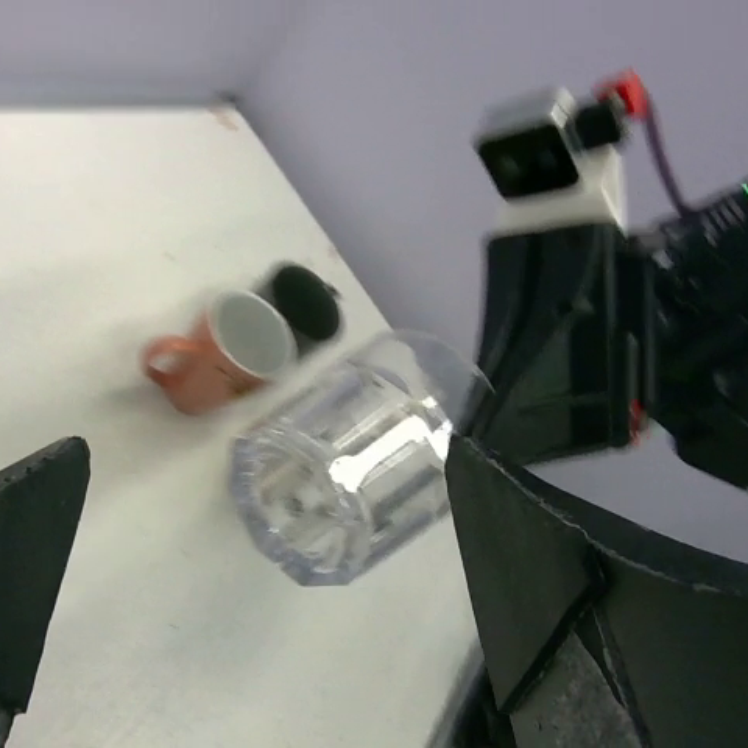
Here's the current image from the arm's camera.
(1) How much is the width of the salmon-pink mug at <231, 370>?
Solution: Looks like 68 millimeters.
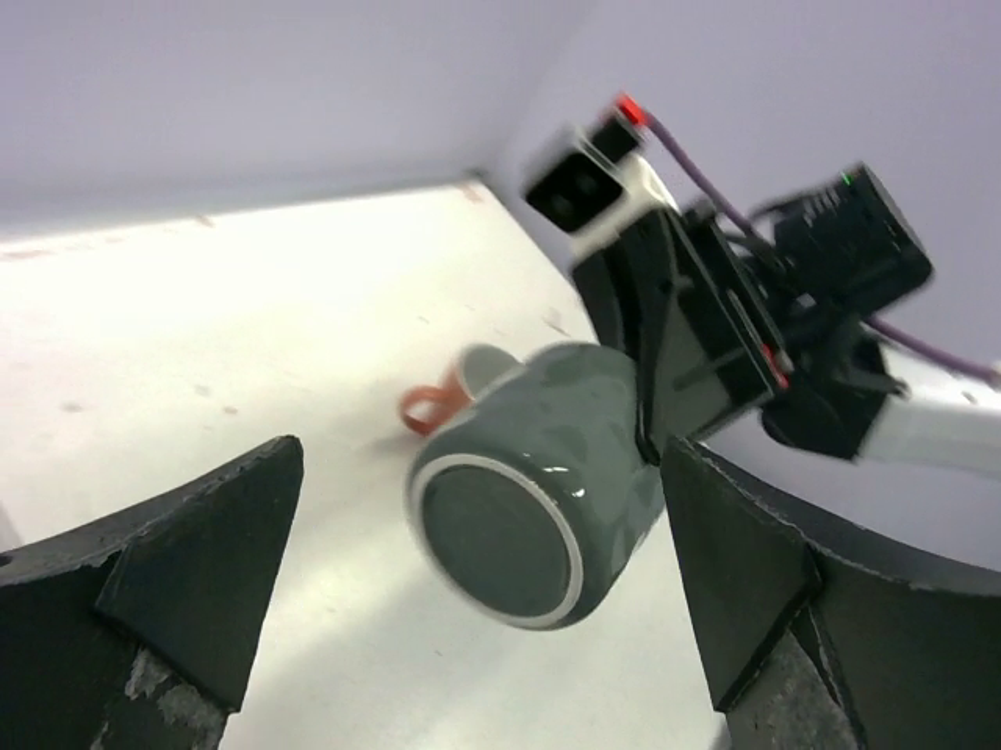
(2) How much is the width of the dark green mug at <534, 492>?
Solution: Looks like 93 millimeters.
